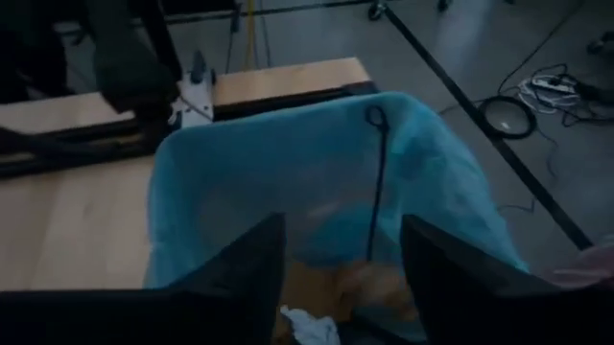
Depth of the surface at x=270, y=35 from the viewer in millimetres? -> 2145 mm
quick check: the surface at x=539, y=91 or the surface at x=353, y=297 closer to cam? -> the surface at x=353, y=297
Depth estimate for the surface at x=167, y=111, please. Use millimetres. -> 471 mm
